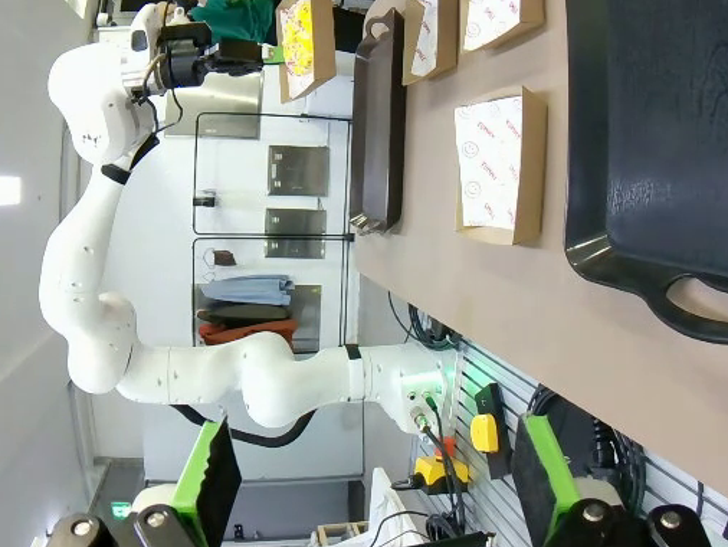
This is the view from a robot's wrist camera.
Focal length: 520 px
The distance between the lens and point (x=291, y=275) is 431 cm.
The depth at point (x=258, y=169) is 416 cm.
The distance separating point (x=258, y=169) and point (x=679, y=107) is roughly 410 cm.
Seen from the camera, of point (x=550, y=22) and point (x=679, y=107) the further one is point (x=550, y=22).
Along the camera's viewing axis, point (x=678, y=442) is 28 cm out.
